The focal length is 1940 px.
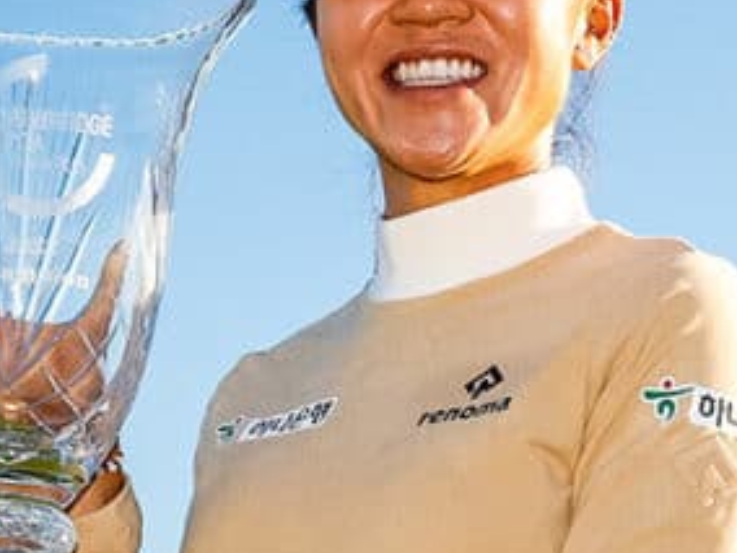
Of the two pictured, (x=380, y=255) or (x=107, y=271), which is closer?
(x=107, y=271)

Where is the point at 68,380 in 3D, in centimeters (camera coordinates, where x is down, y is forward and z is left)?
(15, 274, 43)

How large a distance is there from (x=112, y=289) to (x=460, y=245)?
0.70m

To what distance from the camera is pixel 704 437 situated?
8.38ft

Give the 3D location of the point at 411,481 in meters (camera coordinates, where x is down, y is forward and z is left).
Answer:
(0.30, 2.80, -0.06)

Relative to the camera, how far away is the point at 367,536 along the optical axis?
9.21 feet

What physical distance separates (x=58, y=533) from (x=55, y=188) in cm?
51

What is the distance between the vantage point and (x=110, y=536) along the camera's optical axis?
10.5 feet

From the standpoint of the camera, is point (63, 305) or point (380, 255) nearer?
point (63, 305)

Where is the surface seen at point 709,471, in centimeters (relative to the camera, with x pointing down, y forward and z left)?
(25, 253, -44)

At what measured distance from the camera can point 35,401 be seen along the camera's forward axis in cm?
271

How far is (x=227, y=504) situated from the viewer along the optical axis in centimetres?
318

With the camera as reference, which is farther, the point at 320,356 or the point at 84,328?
the point at 320,356

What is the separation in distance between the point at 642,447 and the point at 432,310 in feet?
2.49

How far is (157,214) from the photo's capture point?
2.96 metres

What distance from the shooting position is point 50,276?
9.28 ft

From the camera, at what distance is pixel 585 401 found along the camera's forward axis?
2762mm

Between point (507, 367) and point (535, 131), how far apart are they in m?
0.60

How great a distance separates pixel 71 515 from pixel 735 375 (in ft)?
3.82

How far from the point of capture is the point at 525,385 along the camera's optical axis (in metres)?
2.81

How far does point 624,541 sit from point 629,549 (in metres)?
0.01
